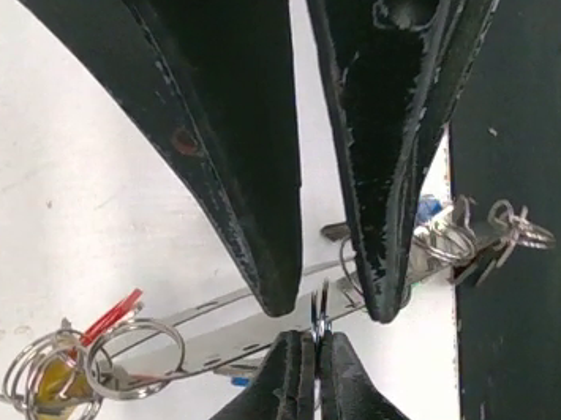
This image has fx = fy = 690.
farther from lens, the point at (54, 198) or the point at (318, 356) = point at (54, 198)
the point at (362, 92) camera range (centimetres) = 10
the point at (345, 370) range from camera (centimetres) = 12
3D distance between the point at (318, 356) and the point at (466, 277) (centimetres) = 19
